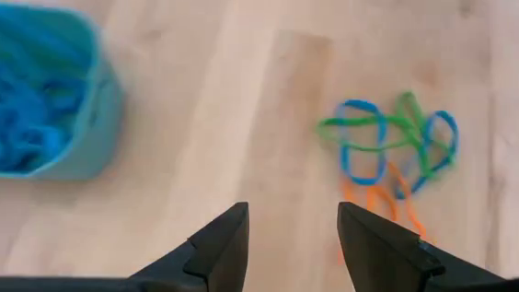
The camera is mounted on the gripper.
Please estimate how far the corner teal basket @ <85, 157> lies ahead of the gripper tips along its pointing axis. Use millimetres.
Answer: about 76 mm
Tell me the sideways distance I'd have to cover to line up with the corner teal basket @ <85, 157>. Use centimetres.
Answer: left by 12.2 cm
